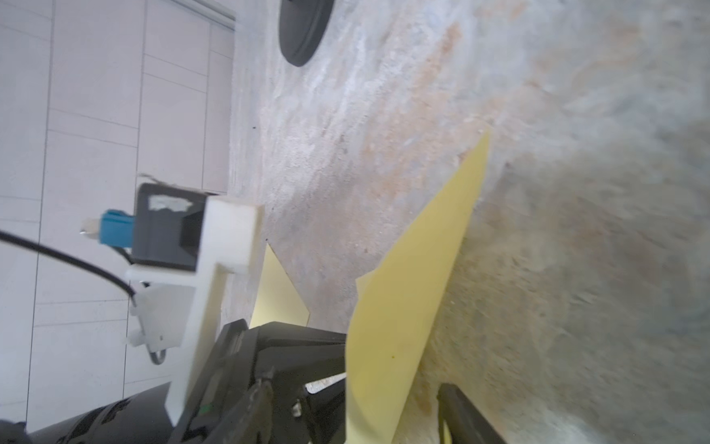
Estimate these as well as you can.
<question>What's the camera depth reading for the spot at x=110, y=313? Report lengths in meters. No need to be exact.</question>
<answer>0.55 meters from the camera.</answer>
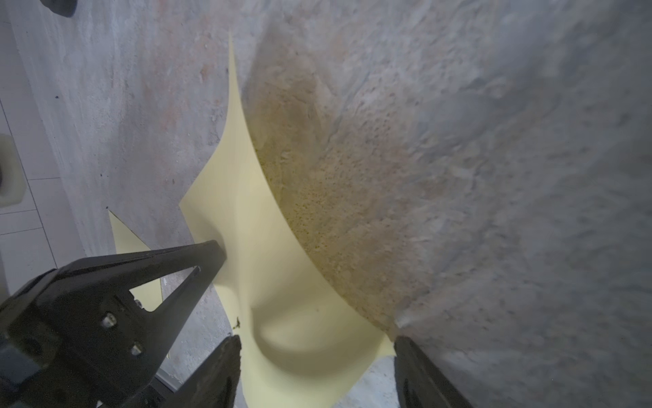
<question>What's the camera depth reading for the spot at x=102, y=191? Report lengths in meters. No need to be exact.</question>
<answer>0.32 meters from the camera.</answer>
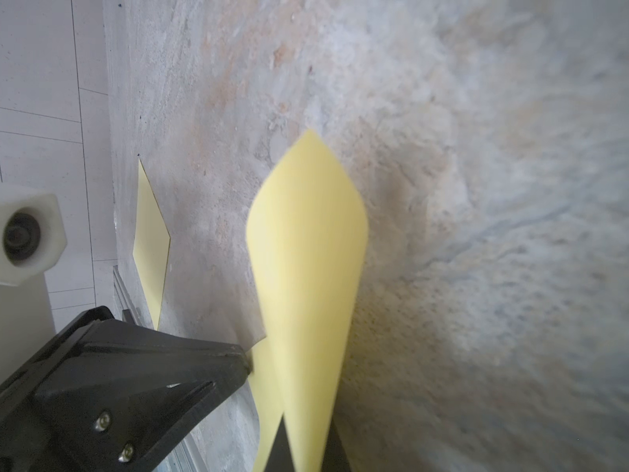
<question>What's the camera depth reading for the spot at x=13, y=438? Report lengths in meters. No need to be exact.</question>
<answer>0.09 meters from the camera.</answer>
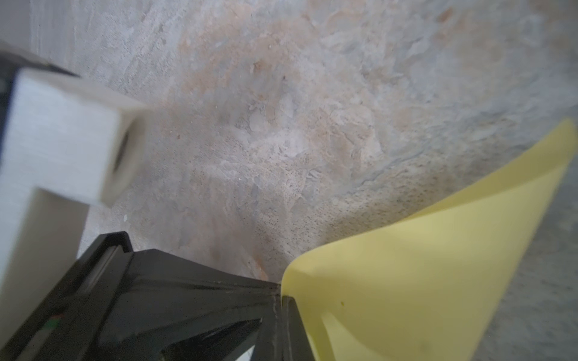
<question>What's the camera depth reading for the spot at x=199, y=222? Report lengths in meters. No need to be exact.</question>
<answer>0.16 meters from the camera.</answer>
